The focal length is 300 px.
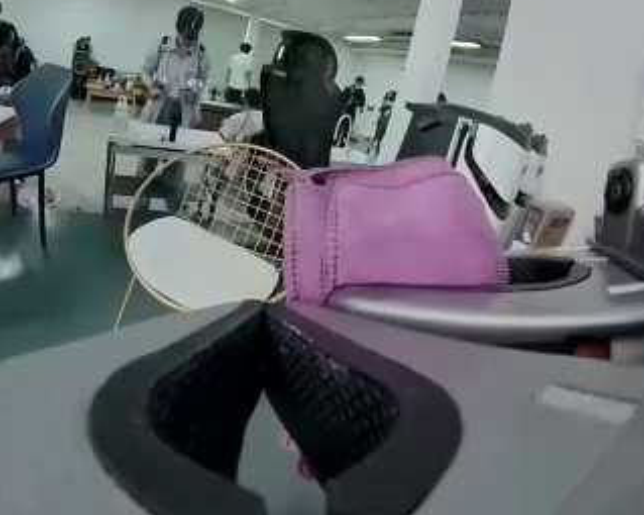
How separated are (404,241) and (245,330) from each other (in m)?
0.065

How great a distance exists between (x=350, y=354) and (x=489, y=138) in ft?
5.532

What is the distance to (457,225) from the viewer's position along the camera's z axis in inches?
4.68

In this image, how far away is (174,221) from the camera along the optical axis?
0.854 m

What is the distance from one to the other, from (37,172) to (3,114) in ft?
2.314

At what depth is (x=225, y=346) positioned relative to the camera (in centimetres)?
9.0

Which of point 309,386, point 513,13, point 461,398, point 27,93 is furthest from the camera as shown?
point 513,13

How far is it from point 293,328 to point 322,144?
98.2 centimetres

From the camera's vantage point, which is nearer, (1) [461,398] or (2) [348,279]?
(1) [461,398]

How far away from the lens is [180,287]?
27.31 inches

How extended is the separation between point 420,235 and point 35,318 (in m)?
1.260

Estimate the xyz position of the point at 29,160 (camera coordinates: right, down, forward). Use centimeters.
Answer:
(-116.5, -30.4, 83.8)

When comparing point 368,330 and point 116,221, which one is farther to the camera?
point 116,221

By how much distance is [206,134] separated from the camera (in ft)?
5.818

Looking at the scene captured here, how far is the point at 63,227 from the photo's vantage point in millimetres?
1244

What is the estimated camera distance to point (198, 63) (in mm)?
1569

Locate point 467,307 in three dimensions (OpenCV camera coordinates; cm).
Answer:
(4.2, 1.6, 9.1)

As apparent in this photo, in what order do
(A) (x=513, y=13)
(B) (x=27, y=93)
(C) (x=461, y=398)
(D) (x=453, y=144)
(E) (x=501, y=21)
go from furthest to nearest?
(E) (x=501, y=21)
(A) (x=513, y=13)
(D) (x=453, y=144)
(B) (x=27, y=93)
(C) (x=461, y=398)

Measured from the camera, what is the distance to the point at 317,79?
33.34 inches

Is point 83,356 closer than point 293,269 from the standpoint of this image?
Yes

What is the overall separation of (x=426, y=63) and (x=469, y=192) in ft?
7.795

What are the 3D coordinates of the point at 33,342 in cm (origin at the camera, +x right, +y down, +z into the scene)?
(-89.1, 35.5, 76.0)

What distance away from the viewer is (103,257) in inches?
47.78
